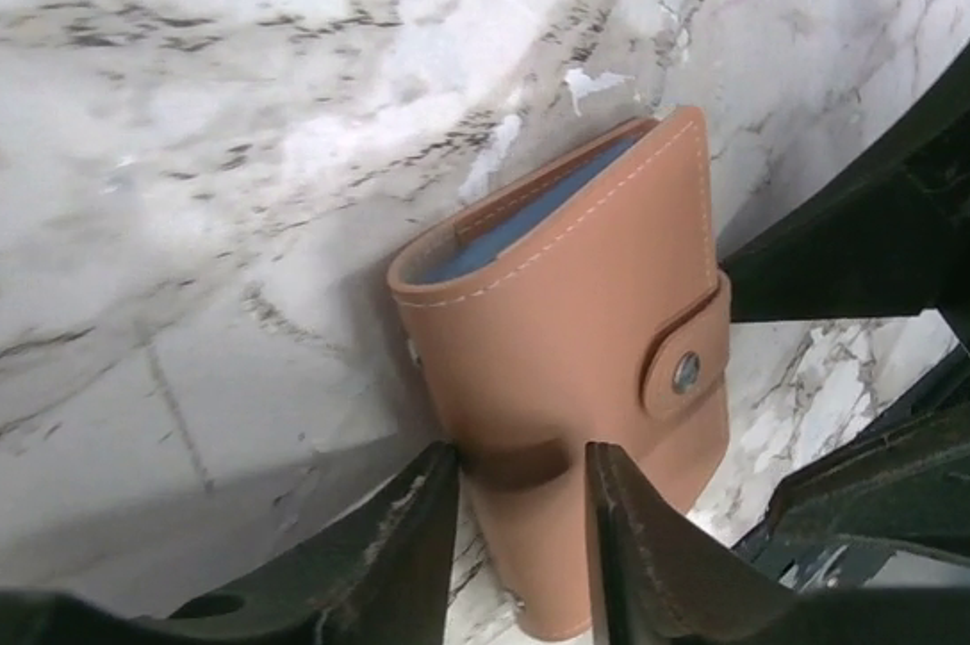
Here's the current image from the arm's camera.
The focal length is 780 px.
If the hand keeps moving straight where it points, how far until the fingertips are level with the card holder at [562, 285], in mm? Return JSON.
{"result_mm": 14}
